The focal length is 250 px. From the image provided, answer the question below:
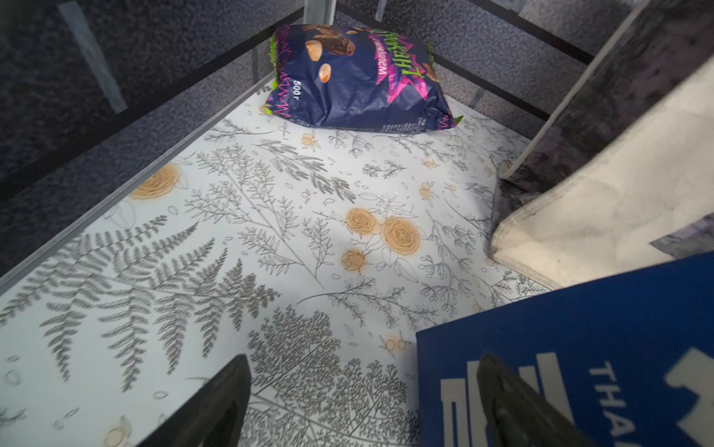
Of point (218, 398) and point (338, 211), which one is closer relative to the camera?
point (218, 398)

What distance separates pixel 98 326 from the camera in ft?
0.476

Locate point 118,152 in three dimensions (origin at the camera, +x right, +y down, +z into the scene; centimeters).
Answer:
(-20.8, -5.6, 21.4)

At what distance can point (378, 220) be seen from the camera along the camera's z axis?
241 mm

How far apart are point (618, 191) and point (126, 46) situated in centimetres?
38.7

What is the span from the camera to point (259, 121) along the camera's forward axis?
0.261m

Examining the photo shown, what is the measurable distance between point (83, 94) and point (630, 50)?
0.419m

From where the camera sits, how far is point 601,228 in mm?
218

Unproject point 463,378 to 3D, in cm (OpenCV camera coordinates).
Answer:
(5.6, 7.9, 13.6)

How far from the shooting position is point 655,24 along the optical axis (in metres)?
0.192

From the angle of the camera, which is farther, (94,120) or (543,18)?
(543,18)

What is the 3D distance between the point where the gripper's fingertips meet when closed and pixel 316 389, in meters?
0.085

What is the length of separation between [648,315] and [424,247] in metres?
0.159

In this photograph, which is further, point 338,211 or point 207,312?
point 338,211

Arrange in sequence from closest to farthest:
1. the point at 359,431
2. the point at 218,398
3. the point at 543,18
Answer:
the point at 218,398
the point at 359,431
the point at 543,18

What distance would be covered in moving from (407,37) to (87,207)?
14.87 inches

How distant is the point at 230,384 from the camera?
0.081m

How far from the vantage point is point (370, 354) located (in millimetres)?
179

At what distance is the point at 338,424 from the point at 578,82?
0.332 metres

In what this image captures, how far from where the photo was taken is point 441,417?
140mm

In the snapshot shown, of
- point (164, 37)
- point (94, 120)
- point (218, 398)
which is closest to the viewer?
point (218, 398)

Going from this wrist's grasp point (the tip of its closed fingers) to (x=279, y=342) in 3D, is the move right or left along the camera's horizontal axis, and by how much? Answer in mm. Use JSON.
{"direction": "left", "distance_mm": 54}

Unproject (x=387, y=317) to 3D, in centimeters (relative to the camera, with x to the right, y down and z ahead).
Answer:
(2.1, 6.9, 19.6)

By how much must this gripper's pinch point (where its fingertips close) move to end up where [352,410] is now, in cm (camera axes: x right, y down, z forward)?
(-0.5, 6.1, 6.4)

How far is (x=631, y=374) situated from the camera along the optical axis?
0.273 feet

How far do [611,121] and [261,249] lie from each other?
0.320 metres

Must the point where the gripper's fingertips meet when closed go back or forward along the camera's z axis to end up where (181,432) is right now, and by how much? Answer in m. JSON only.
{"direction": "back", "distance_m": 0.034}
